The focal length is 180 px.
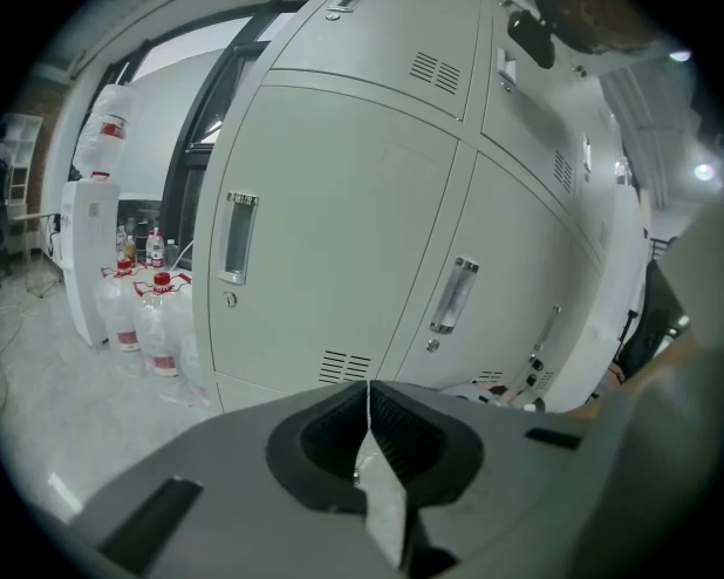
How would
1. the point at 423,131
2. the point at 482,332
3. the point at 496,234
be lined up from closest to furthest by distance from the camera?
1. the point at 423,131
2. the point at 496,234
3. the point at 482,332

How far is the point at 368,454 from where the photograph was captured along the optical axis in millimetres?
317

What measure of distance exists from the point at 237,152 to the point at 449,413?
0.961 feet

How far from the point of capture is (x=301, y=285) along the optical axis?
0.201m

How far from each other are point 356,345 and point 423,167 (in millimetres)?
236

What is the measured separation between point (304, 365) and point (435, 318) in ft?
0.637

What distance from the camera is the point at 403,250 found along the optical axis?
200 millimetres

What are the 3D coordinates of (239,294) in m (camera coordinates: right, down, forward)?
(-0.153, 0.006, 0.196)

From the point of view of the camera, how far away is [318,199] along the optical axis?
0.578ft

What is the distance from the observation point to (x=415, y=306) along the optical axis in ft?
0.725

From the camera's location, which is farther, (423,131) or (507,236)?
(507,236)

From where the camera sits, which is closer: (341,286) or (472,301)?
(341,286)

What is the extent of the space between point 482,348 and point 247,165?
0.422m

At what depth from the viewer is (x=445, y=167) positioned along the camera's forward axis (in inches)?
6.89

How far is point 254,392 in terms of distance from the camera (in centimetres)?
24.0

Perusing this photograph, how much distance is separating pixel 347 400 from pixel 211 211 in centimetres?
24.4

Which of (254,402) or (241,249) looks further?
(254,402)

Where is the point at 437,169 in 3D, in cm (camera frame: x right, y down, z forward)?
(8.9, -14.2, 17.5)

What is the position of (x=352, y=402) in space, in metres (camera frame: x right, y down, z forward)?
(-0.005, 0.059, 0.083)

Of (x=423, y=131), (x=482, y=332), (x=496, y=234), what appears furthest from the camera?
(x=482, y=332)

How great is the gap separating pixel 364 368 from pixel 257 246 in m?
0.214

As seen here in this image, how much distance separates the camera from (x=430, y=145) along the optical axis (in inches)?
6.57

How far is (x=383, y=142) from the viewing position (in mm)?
163
